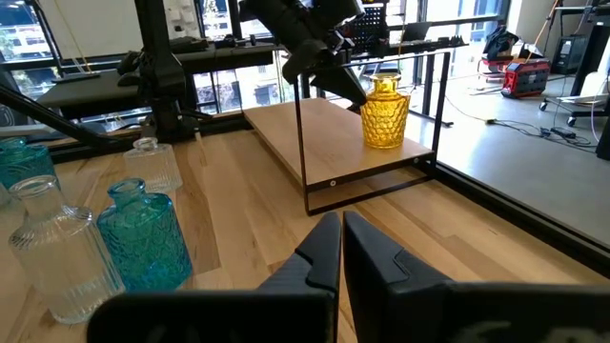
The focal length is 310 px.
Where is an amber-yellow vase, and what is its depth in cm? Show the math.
Location: (384, 110)
Edge pixels: (378, 148), (389, 74)
Size in pixels = √((389 - 378)² + (148 - 74)²) = 75 px
Actual size ≈ 10.6 cm
Depth = focal length · actual size / size in pixels = 310 · 10.6 / 75 = 43.8 cm
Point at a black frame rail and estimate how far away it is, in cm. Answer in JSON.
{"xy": [424, 161], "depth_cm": 46.5}
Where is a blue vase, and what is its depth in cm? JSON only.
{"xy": [138, 227], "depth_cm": 26.3}
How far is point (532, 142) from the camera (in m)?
2.64
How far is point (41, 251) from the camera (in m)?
0.24
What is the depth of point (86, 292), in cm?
26.2
